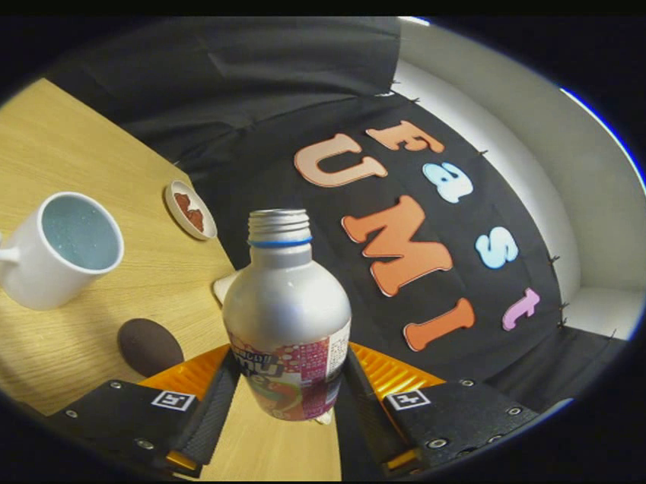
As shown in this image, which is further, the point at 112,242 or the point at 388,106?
the point at 388,106

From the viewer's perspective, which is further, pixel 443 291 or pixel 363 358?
pixel 443 291

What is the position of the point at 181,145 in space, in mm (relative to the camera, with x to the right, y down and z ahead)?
(-507, -430, 755)

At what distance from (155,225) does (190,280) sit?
14.2cm

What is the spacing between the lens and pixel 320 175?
2.854 feet

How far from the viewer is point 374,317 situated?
758 millimetres

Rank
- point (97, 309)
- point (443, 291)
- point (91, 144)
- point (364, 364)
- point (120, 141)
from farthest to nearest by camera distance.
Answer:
point (443, 291) > point (120, 141) > point (91, 144) > point (97, 309) > point (364, 364)

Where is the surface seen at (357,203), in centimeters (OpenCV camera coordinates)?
(12.0, -15.3, 84.3)

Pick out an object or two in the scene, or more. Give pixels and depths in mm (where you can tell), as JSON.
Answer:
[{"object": "bottle", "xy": [286, 310], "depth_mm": 99}, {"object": "coaster", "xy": [149, 346], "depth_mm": 211}, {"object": "cup", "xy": [54, 253]}, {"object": "table", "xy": [42, 142]}]

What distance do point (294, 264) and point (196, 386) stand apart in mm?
81

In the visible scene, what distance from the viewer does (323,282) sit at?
4.46 inches

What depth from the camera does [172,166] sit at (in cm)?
62.6

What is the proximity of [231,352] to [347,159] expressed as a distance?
87.8 cm

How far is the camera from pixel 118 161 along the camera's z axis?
323 millimetres

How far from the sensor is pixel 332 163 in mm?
878

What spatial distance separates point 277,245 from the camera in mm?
104

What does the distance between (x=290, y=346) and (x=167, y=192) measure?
0.51 m

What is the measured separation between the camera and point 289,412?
11.5 centimetres
